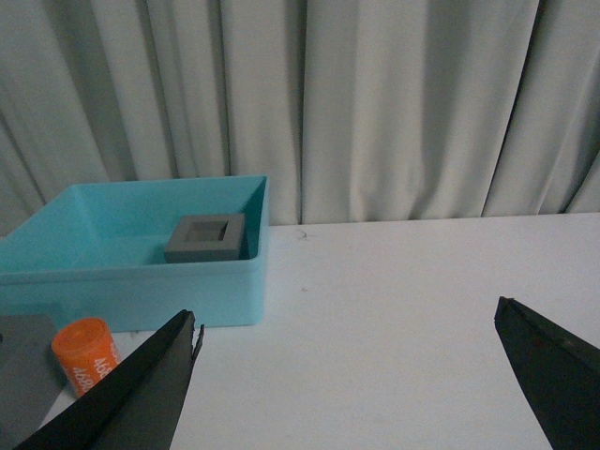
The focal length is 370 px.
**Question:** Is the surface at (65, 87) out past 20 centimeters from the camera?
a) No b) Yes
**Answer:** b)

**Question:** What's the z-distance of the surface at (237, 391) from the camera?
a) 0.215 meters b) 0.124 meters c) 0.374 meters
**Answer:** c)

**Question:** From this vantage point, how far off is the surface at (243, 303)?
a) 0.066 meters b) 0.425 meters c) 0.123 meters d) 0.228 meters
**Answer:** b)

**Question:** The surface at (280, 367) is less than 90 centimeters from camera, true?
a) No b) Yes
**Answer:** b)

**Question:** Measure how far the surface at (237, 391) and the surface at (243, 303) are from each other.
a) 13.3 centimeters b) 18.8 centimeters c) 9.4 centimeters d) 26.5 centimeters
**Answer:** c)

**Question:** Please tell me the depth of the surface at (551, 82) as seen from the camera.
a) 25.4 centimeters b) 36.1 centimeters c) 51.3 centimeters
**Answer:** c)

